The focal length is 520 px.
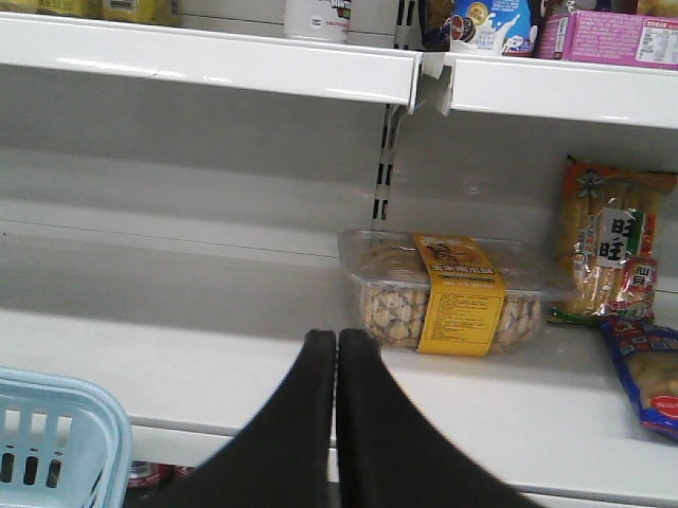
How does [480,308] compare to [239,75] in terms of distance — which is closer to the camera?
[239,75]

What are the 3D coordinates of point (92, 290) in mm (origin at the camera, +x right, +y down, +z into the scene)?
(-290, 64, 630)

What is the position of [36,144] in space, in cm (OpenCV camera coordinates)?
(-40.6, -12.5, 71.9)

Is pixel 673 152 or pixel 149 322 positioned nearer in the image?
pixel 149 322

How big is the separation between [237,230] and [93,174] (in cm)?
20.9

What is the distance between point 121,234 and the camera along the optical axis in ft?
2.467

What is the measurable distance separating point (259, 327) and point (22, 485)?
0.834ft

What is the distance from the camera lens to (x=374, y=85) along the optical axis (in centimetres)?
31.4

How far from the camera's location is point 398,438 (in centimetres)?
7.5

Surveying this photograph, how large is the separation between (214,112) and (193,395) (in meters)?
0.373

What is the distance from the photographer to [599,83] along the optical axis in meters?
0.287

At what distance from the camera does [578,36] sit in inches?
14.29

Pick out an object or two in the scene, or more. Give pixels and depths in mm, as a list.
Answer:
- basket [53, 434]: 382 mm

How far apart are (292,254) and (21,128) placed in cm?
40.1

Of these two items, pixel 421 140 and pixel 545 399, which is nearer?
pixel 545 399

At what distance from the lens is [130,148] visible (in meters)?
0.709

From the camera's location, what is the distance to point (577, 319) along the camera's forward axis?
63.5 cm

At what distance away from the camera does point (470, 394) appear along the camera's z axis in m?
0.491
